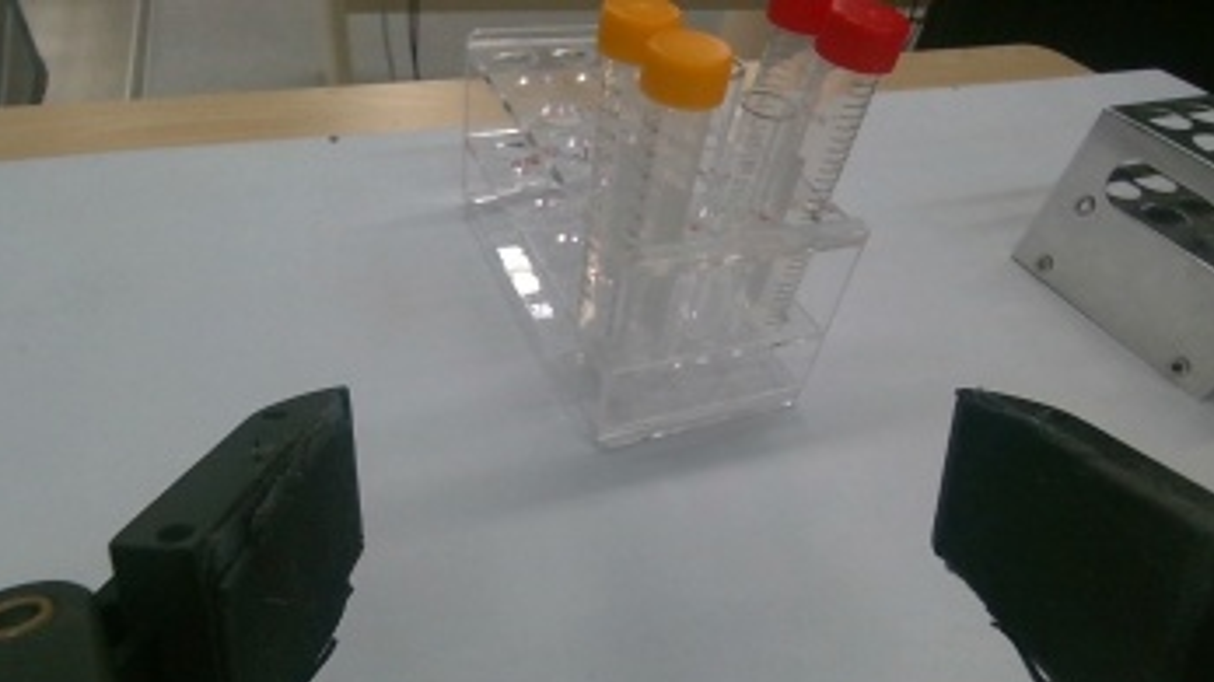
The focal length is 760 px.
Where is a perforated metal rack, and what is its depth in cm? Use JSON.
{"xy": [1166, 243], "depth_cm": 29.4}
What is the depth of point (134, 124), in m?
0.401
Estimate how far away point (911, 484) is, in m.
0.251
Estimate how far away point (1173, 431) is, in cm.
28.2
